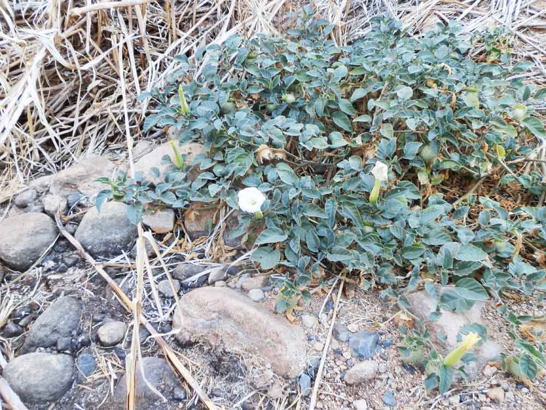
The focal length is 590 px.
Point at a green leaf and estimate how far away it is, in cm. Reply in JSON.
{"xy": [271, 236], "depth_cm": 133.6}
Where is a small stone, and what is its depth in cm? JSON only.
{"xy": [40, 376], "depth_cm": 119.3}
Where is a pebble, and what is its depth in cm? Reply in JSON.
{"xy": [361, 373], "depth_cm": 120.5}
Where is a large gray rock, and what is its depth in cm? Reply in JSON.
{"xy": [240, 328], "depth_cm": 126.4}
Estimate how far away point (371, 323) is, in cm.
129.6
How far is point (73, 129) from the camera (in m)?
1.808
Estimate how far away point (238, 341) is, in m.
1.257
